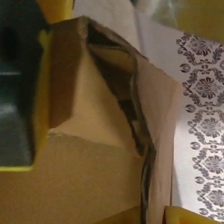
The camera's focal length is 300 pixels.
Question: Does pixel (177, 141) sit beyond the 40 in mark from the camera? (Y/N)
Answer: N

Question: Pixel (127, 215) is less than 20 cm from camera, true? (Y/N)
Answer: Y

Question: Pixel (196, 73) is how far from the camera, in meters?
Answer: 0.389 m

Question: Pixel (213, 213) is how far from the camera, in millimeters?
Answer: 455 mm

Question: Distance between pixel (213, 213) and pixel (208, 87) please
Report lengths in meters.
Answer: 0.212 m

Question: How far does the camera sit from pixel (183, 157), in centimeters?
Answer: 44.8 cm

